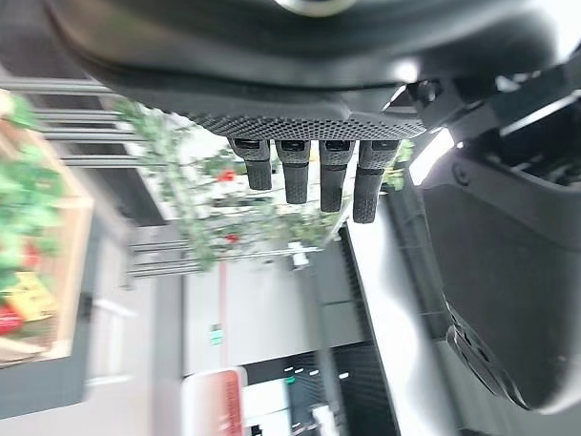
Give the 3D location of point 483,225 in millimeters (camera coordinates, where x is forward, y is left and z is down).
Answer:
(62, -43, 2)

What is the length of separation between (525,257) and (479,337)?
0.105 feet

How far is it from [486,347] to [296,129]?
0.081 metres

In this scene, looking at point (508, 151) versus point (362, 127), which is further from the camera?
point (362, 127)

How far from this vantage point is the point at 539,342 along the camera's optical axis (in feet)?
0.199

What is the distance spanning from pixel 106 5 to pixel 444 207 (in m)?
0.077

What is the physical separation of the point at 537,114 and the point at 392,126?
30mm

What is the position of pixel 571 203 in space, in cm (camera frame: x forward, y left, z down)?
(4.8, -5.1, -0.3)

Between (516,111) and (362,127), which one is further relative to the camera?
(362,127)

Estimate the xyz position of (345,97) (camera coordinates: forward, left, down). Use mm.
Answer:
(57, -11, -24)

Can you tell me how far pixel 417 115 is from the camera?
65 mm

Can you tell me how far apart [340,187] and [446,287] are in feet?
0.291

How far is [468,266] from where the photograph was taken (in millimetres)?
70

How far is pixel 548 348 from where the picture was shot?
0.196 ft

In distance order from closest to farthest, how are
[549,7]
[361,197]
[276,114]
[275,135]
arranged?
1. [549,7]
2. [276,114]
3. [275,135]
4. [361,197]

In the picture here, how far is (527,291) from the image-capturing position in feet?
0.192

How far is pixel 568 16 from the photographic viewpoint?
41 millimetres

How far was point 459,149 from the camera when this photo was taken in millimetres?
62

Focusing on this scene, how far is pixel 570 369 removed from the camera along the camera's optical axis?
5.9 centimetres

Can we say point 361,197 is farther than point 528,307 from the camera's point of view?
Yes

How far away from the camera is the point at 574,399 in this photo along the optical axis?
0.203 ft

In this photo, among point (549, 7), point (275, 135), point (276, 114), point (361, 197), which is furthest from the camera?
point (361, 197)

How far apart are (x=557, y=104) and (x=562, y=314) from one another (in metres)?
0.041
